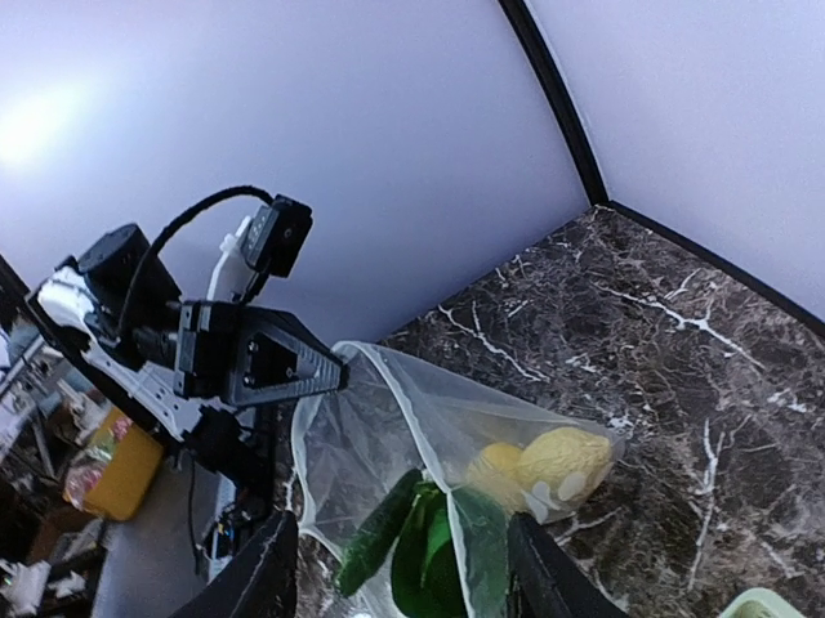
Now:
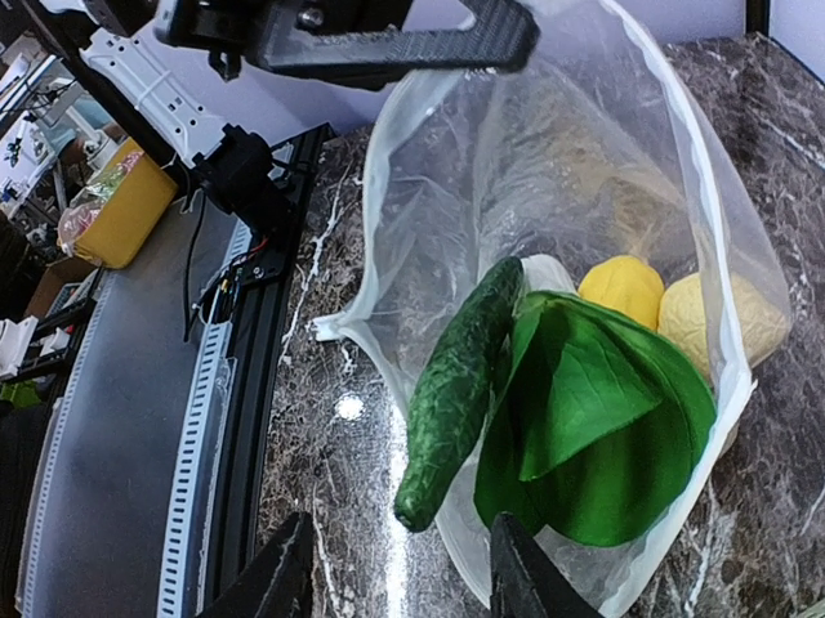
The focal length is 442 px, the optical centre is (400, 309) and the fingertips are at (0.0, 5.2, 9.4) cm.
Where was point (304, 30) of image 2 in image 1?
[248, 387]
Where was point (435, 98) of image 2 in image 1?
[315, 407]
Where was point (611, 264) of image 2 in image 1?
[481, 452]
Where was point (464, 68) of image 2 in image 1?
[322, 393]
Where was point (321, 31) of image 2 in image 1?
[256, 386]
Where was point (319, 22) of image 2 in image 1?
[253, 382]
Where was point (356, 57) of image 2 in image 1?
[274, 397]
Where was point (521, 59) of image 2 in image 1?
[344, 384]
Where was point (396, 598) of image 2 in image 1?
out of view
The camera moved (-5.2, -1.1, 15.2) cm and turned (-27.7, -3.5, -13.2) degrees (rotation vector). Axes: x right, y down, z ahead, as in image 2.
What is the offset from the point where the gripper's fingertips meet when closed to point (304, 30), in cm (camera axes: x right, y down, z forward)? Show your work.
Same point in image 1: (248, 387)
Lens distortion: too large to triangulate
Depth ≈ 11.2 cm
Right of the camera ≈ -2.9 cm
Down from the camera ≈ -8.4 cm
From the fingertips = (right, down, depth) − fingertips = (-2.9, -8.4, 11.2) − (0.0, 5.2, 9.4) = (-2.9, -13.6, 1.8) cm
Would closing now pinch that exact spot? no
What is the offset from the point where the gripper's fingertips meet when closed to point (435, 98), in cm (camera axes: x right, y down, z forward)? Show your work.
Same point in image 1: (315, 407)
Lens distortion: too large to triangulate
Depth ≈ 12.1 cm
Right of the camera ≈ 1.0 cm
Down from the camera ≈ -6.3 cm
From the fingertips = (right, down, depth) − fingertips = (1.0, -6.3, 12.1) − (0.0, 5.2, 9.4) = (1.0, -11.5, 2.7) cm
Would closing now pinch that exact spot? no
